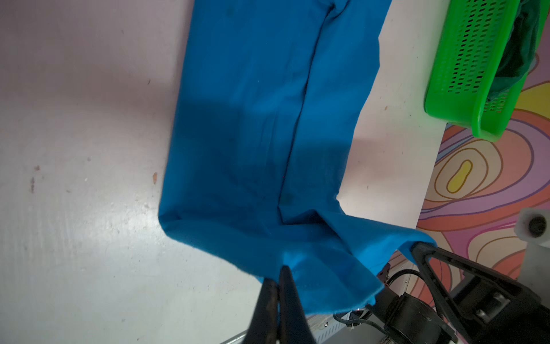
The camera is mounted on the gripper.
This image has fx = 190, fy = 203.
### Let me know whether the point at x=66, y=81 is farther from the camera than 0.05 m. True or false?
True

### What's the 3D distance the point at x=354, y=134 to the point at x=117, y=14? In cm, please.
29.1 cm

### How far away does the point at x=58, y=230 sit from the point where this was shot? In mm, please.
139 mm

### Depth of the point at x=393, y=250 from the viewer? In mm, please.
191 mm

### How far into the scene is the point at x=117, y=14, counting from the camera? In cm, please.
12.9 cm

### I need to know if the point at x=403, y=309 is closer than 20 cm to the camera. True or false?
False

